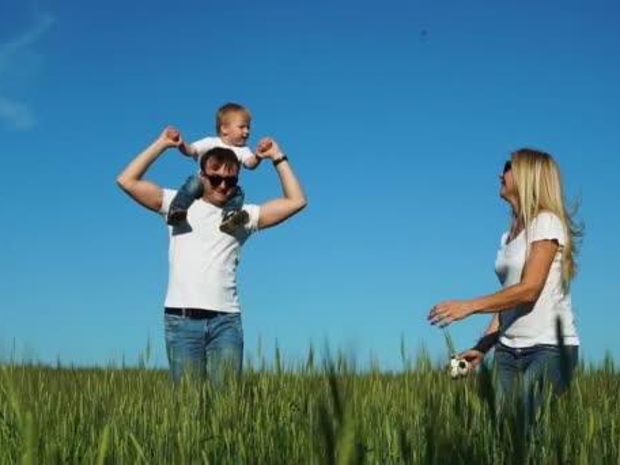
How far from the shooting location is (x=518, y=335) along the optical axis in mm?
4524

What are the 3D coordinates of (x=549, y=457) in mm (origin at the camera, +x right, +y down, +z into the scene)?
(714, 670, 2622)

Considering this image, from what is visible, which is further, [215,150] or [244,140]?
[244,140]

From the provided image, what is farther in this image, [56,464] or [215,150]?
[215,150]

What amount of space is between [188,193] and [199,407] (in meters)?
1.69

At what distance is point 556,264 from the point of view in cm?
459

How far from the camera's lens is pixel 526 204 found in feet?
14.9

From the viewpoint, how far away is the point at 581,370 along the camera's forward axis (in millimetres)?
8297

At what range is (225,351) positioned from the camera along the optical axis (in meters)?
5.01

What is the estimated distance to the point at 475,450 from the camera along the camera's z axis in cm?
240

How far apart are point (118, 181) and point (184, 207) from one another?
1.68ft

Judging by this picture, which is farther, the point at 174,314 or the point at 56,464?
the point at 174,314

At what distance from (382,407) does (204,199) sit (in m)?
1.97

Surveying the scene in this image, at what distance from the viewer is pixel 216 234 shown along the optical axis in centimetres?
539

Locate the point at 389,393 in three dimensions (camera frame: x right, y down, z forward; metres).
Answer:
(0.44, 0.89, 4.82)

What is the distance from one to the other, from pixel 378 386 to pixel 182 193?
1.68m

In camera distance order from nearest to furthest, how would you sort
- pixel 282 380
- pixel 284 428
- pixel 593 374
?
pixel 284 428, pixel 282 380, pixel 593 374

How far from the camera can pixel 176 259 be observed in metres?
5.35

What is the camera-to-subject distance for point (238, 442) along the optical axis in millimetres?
2985

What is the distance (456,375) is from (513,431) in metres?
2.42

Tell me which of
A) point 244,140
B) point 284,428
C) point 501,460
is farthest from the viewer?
point 244,140

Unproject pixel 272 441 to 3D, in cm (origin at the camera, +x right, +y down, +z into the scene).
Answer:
(-14, 76, 317)

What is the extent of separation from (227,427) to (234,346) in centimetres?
181
